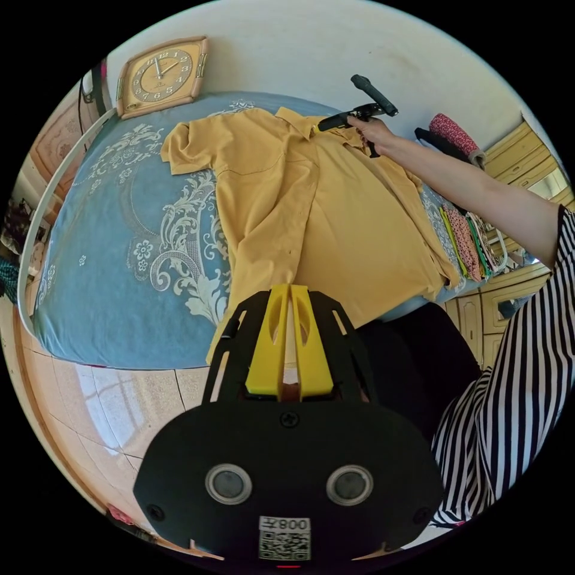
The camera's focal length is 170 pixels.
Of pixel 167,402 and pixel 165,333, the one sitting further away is pixel 167,402.
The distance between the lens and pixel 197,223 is 275 mm.
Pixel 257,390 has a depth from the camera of 61 mm.
